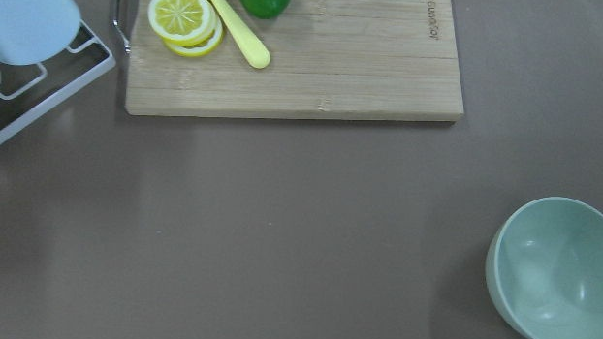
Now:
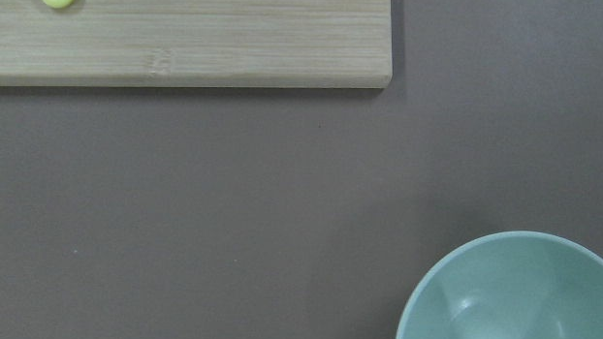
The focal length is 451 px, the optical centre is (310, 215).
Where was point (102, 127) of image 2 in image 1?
[283, 143]
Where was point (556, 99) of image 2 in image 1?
[556, 129]
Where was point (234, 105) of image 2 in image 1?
[365, 130]
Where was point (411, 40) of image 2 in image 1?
[468, 92]
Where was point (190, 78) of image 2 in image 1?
[343, 113]
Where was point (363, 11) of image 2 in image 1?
[443, 75]
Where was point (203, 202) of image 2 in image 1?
[351, 191]
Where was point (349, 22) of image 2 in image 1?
[435, 81]
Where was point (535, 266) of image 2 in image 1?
[559, 222]
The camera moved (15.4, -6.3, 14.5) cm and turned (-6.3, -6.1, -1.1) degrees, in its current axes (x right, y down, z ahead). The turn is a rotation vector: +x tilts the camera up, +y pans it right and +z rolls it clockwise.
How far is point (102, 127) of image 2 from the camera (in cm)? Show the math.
In image 1: (283, 143)
Lens distortion: small
Corrected for the turn = (283, 143) rotated by (6.3, 6.1, 1.1) degrees = (333, 91)
Parallax in x = 333 − 102 = 231 px
Pixels from centre = 333 − 310 = 23 px
Depth = (focal length × move right − pixels from centre × move ahead) / parallax = (451 × 15.4 − 23 × 14.5) / 231 = (6945.4 − 333.5) / 231 = 6611.9 / 231 = 28.6 cm
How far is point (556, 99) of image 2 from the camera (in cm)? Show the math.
In image 1: (556, 129)
Lens distortion: small
Corrected for the turn = (556, 129) rotated by (6.3, 6.1, 1.1) degrees = (633, 74)
Parallax in x = 633 − 556 = 77 px
Pixels from centre = 633 − 310 = 323 px
Depth = (focal length × move right − pixels from centre × move ahead) / parallax = (451 × 15.4 − 323 × 14.5) / 77 = (6945.4 − 4683.5) / 77 = 2261.9 / 77 = 29.4 cm
